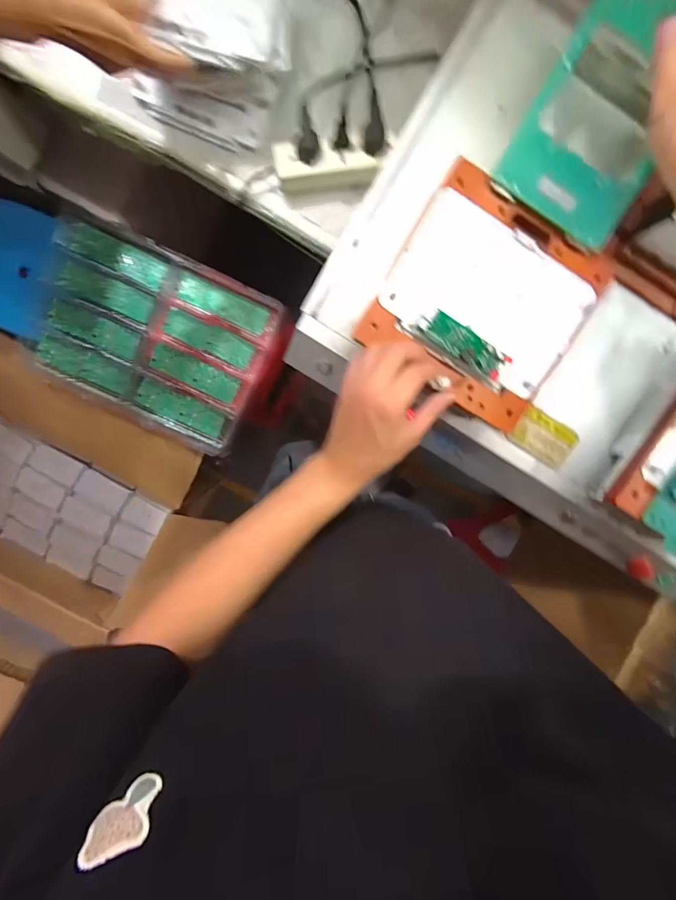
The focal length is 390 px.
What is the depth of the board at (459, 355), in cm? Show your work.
Edge pixels: (411, 320), (502, 388)
Physical span ≈ 11.6 cm
Apparent span = sqrt((502 - 411)^2 + (388 - 320)^2) = 114 px
Depth = focal length * physical span / apparent span = 390 * 11.6 / 114 = 39.7 cm
